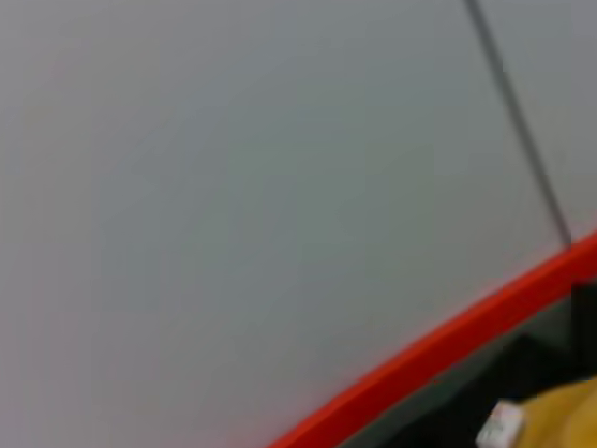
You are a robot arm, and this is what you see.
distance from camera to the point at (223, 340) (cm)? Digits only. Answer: 44.0
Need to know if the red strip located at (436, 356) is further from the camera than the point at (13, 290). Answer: yes
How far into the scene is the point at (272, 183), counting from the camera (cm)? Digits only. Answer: 42.4
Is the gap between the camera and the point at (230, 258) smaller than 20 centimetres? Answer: no
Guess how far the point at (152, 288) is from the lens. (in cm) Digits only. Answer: 41.4
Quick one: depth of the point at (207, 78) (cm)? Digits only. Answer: 39.3
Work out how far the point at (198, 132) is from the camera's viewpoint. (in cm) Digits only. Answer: 39.9
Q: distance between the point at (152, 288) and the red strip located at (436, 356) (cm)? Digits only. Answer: 21.5
